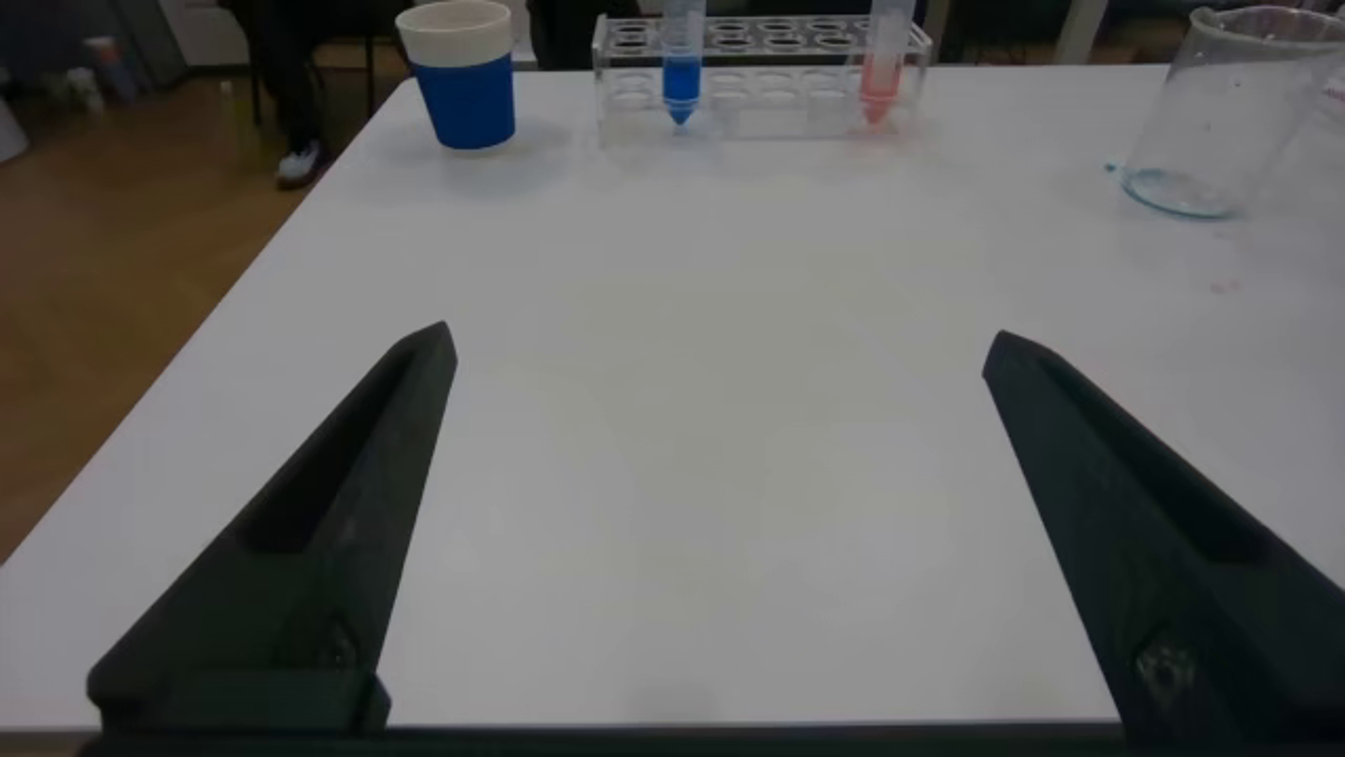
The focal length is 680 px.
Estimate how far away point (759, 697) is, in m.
0.217
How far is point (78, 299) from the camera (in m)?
1.621
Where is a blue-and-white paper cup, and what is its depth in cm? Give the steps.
Position in the image: (454, 32)
Edges: (419, 80), (511, 70)
Size in the image = sqrt((511 - 419)**2 + (80 - 70)**2) = 93 px
Actual size ~ 6.3 cm
Depth = focal length * actual size / size in the image = 680 * 6.3 / 93 = 46.1 cm
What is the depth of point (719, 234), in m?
0.419
